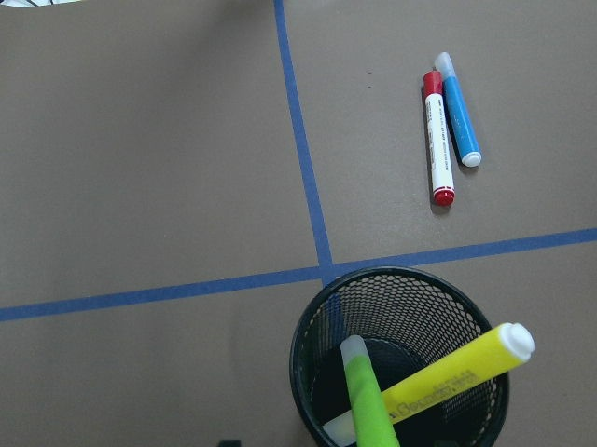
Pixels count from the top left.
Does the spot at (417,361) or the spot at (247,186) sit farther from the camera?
spot at (247,186)
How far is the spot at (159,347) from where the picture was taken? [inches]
11.3
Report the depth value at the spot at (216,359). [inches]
11.0
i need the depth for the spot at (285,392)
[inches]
10.5
